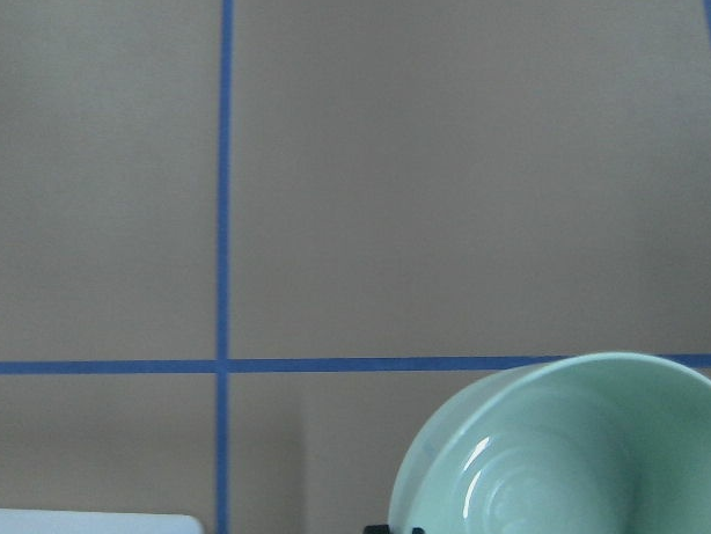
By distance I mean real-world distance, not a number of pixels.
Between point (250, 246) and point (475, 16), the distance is 26.5 cm.
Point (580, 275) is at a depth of 40.1 cm.
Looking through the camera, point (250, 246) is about 43.1 cm away.
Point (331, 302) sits 41.7 cm from the camera.
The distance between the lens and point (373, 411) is 39.9 cm.
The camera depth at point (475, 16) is 44.6 cm.
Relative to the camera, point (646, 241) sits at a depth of 40.0 cm.
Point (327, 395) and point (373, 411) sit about 3.7 cm from each other.
